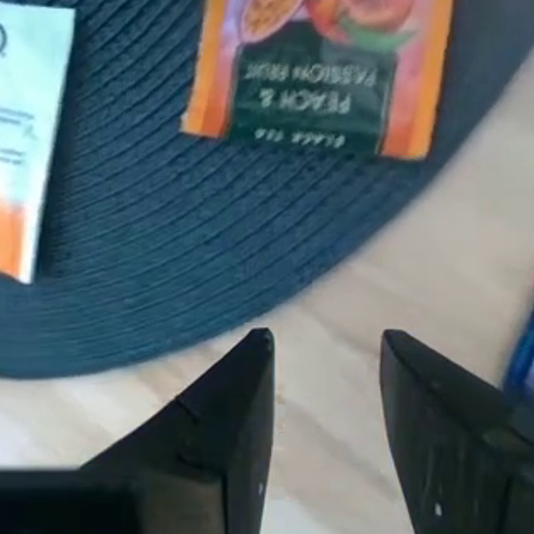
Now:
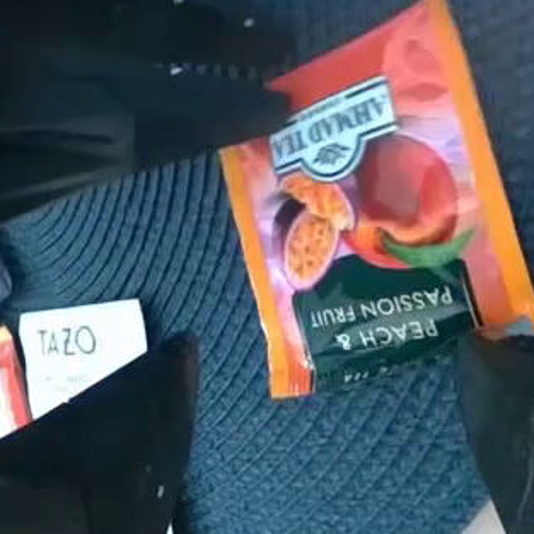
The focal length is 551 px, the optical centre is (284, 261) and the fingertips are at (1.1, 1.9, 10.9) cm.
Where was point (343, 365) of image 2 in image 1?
[258, 120]
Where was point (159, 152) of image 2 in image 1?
out of view
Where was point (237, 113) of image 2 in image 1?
out of view
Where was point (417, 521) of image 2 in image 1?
[280, 267]
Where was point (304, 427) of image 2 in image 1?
[207, 171]
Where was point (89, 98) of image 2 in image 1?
out of view
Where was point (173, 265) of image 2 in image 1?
out of view
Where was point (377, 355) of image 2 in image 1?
[290, 119]
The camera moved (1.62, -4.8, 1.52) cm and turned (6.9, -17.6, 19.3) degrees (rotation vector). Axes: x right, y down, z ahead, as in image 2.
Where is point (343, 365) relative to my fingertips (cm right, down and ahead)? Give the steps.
Same point in image 1: (258, 120)
Lens distortion: small
Corrected for the turn = (258, 120) rotated by (-6.9, 17.6, -19.3) degrees = (391, 174)
Shift in y = 174 − 365 = -191 px
Pixels from centre = 174 − 261 = -87 px
Depth = (focal length × move down − pixels from centre × move ahead) / shift = (551 × (-4.8) − (-87) × 1.52) / (-191) = (-2644.8 − (-132.24)) / (-191) = -2512.56 / (-191) = 13.2 cm
Right of the camera = (x − centre x) × depth / focal length = (343 − 284) × 13.2 / 551 = 1.4 cm
Down from the camera = (y − centre y) × depth / focal length = (365 − 261) × 13.2 / 551 = 2.5 cm
From the fingertips = (right, down, depth) − fingertips = (1.4, 2.5, 13.2) − (1.1, 1.9, 10.9) = (0.3, 0.6, 2.3) cm
If I closed now, would that point be between the fingertips? no
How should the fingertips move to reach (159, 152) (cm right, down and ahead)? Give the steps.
Same point in image 1: out of view, so can't triangulate
Depth by eye ≈ 12.8 cm
Right of the camera = (x − centre x) × depth / focal length = (159 − 284) × 12.8 / 551 = -2.9 cm
Down from the camera = (y − centre y) × depth / focal length = (152 − 261) × 12.8 / 551 = -2.5 cm
From the fingertips = (right, down, depth) − fingertips = (-2.9, -2.5, 12.8) − (1.1, 1.9, 10.9) = (-4.0, -4.4, 1.9) cm
If I closed now, would that point be between the fingertips? no
